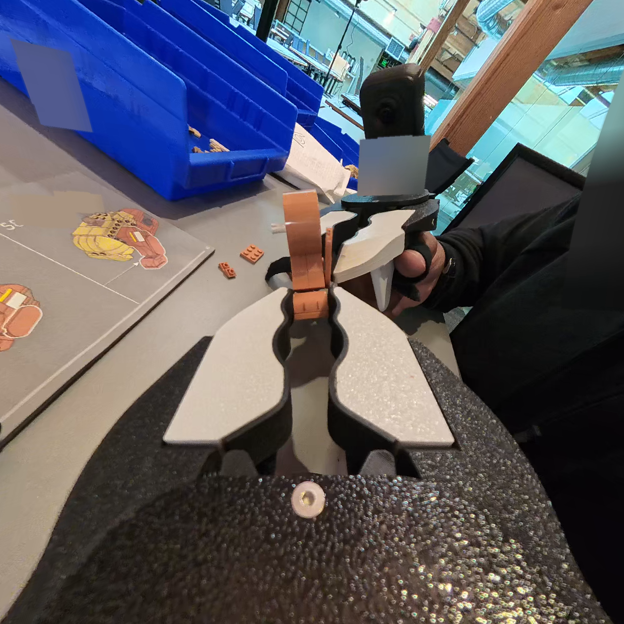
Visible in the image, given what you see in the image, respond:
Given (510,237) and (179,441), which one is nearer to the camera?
(179,441)

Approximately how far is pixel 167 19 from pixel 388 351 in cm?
53.2

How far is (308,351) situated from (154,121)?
22.6 centimetres

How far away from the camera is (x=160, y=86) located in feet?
0.68

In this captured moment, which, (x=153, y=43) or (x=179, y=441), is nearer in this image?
(x=179, y=441)

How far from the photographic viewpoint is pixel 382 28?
4914 mm

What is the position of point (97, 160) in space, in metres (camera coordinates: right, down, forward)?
(-0.203, -0.143, 0.260)

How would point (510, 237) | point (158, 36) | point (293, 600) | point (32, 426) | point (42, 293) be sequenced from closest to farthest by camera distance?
point (293, 600) → point (32, 426) → point (42, 293) → point (510, 237) → point (158, 36)

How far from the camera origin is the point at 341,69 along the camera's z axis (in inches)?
193.89

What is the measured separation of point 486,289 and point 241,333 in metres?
0.35

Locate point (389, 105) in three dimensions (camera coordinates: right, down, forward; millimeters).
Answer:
(57, -151, 202)

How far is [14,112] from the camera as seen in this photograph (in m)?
0.25

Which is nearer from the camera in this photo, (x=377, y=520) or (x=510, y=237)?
(x=377, y=520)

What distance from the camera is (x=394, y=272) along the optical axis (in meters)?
0.20

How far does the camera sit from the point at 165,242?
227 mm

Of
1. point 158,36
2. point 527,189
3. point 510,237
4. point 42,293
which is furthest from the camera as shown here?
point 527,189

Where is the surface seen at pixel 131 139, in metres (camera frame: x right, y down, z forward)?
(-0.161, -0.153, 0.245)

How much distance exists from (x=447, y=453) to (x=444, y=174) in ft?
3.38

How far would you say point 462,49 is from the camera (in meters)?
4.93

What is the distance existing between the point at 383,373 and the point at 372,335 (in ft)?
0.06

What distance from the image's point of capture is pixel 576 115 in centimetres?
374.7

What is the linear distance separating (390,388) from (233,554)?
5.0 centimetres

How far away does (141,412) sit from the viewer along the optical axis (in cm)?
6.8
